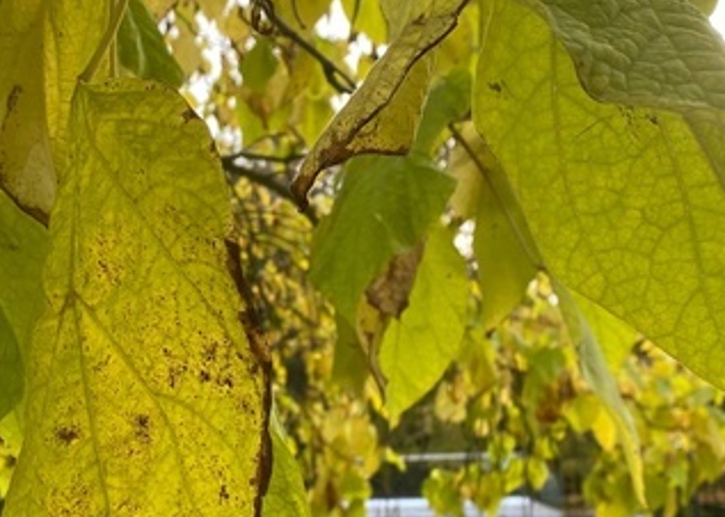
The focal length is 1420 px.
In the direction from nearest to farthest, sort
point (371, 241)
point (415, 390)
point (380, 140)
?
point (380, 140)
point (371, 241)
point (415, 390)

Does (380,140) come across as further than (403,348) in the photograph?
No

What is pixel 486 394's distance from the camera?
8.97 feet

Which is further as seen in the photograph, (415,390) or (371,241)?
(415,390)

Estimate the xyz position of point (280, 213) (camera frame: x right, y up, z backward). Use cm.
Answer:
(-18, 10, -317)

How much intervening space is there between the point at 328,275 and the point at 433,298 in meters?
0.12

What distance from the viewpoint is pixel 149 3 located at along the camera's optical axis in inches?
13.0

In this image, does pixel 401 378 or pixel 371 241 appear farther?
pixel 401 378

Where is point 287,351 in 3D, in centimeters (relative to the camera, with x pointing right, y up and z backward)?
(-19, -23, -353)

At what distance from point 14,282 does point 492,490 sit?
8.27ft

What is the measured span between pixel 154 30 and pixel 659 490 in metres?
2.72

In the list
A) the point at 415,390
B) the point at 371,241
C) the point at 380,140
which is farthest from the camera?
the point at 415,390

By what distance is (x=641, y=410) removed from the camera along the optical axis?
8.51ft

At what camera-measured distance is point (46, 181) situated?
8.1 inches

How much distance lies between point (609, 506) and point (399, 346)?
185 centimetres

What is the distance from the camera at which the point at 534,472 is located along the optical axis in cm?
272

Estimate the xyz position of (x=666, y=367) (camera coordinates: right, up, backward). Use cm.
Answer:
(64, -23, -310)

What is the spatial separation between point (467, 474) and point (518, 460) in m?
0.10

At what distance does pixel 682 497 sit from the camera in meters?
3.30

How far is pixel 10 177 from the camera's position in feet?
0.67

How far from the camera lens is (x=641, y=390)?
2690 mm

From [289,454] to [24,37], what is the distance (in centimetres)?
8

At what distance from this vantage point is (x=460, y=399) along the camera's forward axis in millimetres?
2987
